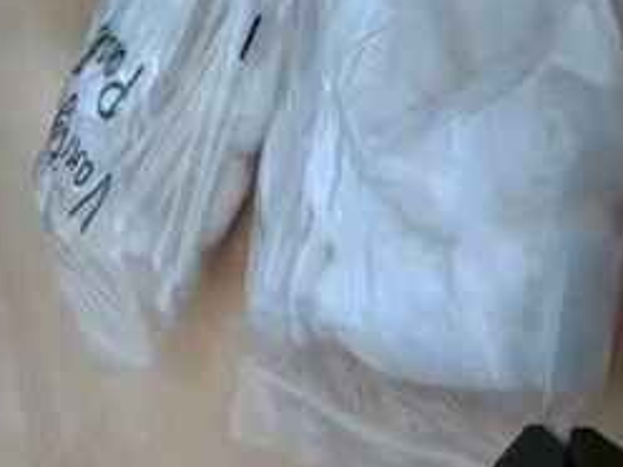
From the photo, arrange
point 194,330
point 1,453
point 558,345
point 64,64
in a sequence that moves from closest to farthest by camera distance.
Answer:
point 558,345 < point 194,330 < point 1,453 < point 64,64

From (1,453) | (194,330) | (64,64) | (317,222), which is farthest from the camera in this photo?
(64,64)

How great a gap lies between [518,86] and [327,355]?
5.9 centimetres

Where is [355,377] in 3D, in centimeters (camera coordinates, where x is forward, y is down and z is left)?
(14.3, 2.5, -0.8)

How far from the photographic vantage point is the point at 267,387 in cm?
16.6

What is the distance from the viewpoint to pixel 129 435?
21.4 cm

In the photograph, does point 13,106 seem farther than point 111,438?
Yes

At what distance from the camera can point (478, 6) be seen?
0.13 meters

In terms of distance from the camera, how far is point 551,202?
0.10m

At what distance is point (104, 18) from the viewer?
8.81 inches

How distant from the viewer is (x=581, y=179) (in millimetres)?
105

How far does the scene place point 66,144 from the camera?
225mm

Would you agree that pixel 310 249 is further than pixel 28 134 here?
No

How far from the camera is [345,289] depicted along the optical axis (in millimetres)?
132

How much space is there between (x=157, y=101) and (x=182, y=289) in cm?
4.3

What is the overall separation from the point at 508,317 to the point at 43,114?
23.2 cm

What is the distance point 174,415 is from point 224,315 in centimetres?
2.9

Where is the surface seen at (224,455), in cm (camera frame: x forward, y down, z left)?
(18.1, 4.9, 1.8)

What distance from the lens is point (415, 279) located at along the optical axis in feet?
0.39

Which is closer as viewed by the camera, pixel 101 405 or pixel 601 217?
pixel 601 217

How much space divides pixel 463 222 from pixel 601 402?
0.111ft

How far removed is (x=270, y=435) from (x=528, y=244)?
8.3 centimetres

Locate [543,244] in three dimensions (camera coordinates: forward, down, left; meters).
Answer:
(0.105, 0.001, -0.031)
